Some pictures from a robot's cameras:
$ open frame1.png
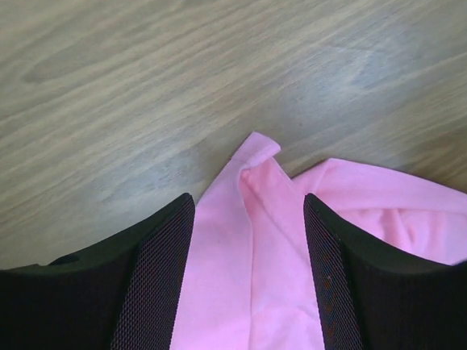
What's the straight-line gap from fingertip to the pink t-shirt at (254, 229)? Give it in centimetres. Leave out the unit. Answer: 7.1
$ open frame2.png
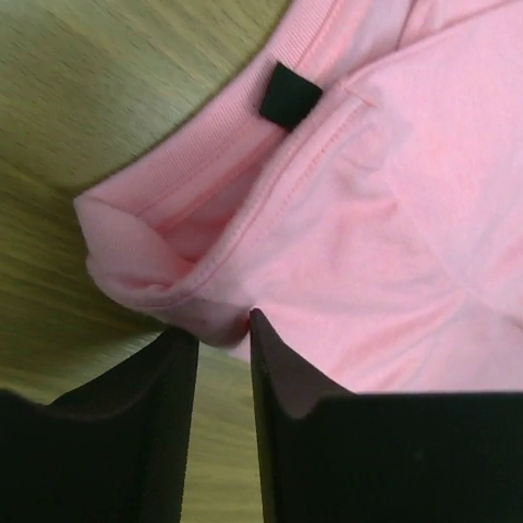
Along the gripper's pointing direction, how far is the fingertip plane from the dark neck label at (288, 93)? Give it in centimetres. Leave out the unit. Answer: 3.8
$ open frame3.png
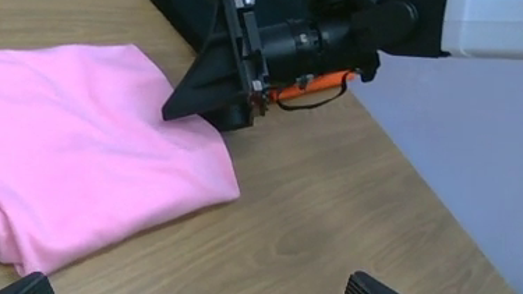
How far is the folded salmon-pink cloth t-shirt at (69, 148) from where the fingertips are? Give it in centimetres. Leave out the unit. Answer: 34.3
